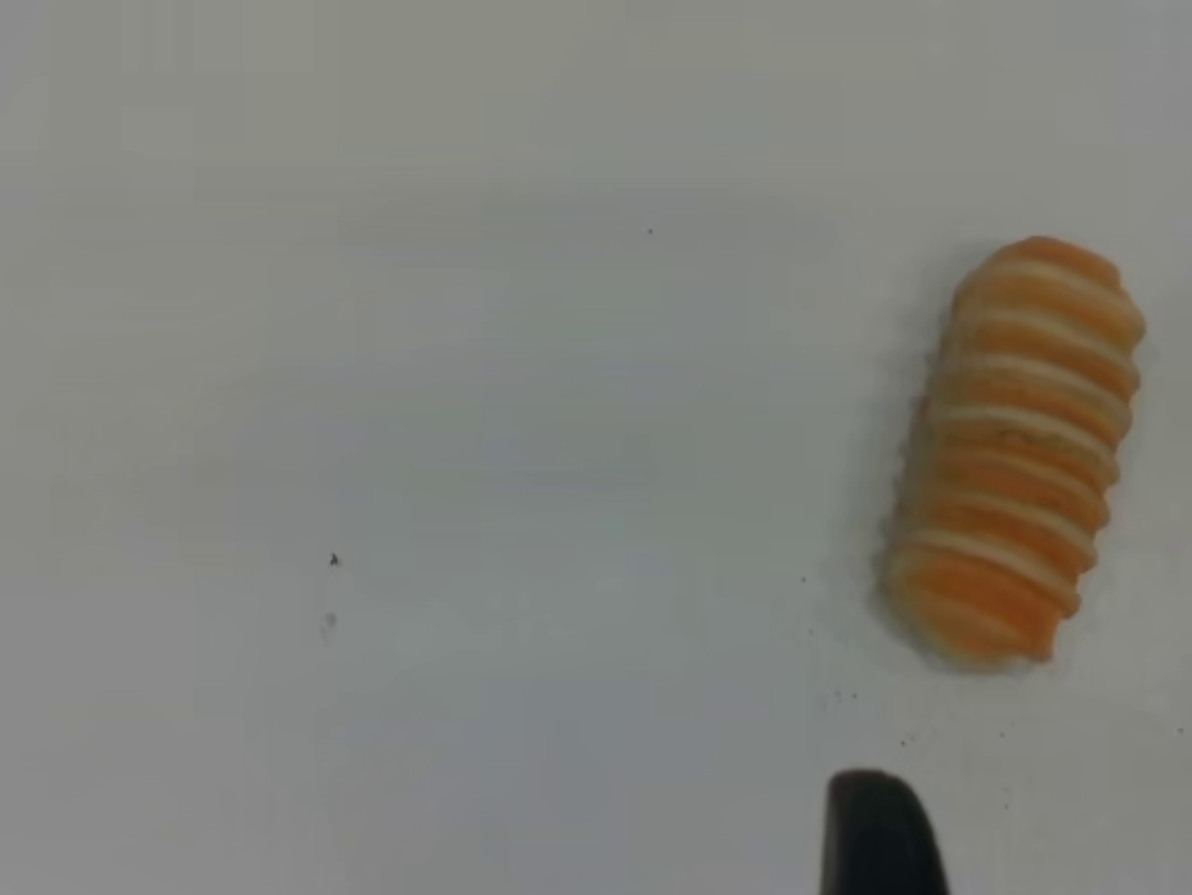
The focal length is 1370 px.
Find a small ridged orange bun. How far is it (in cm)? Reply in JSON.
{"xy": [1013, 471], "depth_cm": 41.8}
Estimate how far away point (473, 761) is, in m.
0.427
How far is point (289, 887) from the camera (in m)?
0.413
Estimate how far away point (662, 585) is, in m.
0.448
